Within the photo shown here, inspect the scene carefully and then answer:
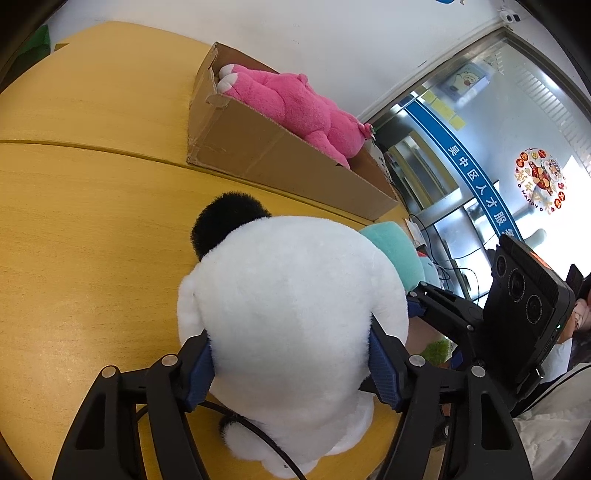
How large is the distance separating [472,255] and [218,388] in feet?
3.481

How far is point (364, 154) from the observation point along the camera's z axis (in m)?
0.541

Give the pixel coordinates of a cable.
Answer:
[259, 432]

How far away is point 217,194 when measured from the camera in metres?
0.237

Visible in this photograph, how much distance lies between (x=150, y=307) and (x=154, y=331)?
0.018 metres

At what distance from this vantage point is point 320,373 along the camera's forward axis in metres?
0.083

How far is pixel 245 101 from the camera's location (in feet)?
1.081

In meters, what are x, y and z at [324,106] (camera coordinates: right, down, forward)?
(0.066, -0.318, 0.408)

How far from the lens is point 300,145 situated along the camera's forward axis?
0.787 ft

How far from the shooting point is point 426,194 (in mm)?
937

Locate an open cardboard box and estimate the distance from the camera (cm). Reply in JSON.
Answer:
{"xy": [259, 148], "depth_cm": 22.9}

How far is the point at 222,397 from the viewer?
9.3 centimetres

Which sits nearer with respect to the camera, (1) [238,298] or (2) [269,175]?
(1) [238,298]

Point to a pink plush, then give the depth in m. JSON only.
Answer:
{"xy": [296, 107], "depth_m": 0.361}

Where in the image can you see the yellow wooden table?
[92, 222]

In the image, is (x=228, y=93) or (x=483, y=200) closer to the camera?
(x=228, y=93)

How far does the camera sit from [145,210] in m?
0.169

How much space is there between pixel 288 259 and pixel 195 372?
5.8cm

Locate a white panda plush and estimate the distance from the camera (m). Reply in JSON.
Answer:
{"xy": [292, 295], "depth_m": 0.087}

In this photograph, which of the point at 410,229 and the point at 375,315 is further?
the point at 410,229

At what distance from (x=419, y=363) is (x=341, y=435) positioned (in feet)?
0.240

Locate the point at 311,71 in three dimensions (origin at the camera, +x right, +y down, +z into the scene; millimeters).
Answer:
(82, -821, 771)
